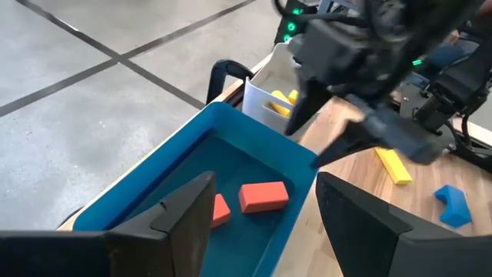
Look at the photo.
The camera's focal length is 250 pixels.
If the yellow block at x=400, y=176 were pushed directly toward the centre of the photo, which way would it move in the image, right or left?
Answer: Left
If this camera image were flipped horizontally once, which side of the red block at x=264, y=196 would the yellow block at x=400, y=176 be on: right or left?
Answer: Left
